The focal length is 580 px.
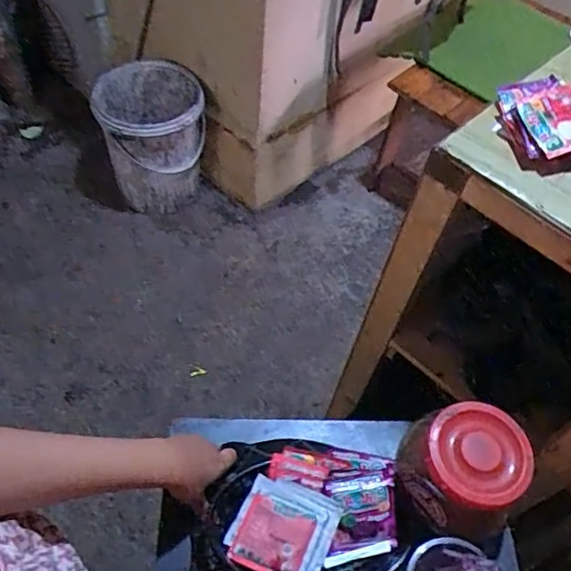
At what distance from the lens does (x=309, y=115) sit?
5.500 feet

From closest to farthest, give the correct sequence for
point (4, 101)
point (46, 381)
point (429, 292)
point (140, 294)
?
point (429, 292) → point (46, 381) → point (140, 294) → point (4, 101)

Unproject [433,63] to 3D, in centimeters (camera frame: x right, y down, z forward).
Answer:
(40.2, -60.1, 158.7)

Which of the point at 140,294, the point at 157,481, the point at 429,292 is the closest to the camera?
the point at 157,481

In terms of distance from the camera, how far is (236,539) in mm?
596

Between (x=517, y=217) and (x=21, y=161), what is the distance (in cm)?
153.3

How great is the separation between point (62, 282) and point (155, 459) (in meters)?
1.124

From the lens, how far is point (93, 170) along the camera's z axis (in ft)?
5.545

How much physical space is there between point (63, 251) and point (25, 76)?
527mm

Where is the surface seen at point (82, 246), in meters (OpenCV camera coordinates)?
(-0.562, -0.108, 1.620)

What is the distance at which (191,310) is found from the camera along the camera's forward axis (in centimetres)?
153.8

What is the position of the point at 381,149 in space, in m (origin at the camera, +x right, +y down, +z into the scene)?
(0.320, -0.451, 1.946)

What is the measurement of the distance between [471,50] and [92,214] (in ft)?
3.689

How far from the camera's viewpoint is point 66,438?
1.685 ft

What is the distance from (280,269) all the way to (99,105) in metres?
0.628

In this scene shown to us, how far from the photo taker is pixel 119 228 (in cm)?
163.3

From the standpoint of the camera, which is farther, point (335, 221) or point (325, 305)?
point (335, 221)

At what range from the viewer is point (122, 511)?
4.152 ft

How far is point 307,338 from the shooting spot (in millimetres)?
1532

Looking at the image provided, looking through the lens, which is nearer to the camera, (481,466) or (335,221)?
(481,466)

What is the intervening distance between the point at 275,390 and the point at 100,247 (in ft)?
2.082

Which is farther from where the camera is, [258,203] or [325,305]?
[258,203]

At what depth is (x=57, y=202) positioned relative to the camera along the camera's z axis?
1.668 m
